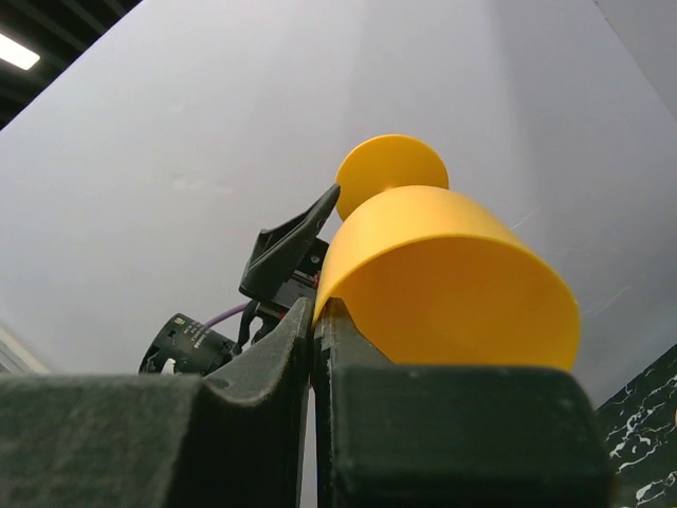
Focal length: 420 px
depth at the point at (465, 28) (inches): 24.3
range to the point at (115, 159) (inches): 24.6
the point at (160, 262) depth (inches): 25.5
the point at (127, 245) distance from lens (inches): 25.3
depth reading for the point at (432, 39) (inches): 24.3
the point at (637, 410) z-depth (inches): 24.7
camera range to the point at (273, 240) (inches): 11.9
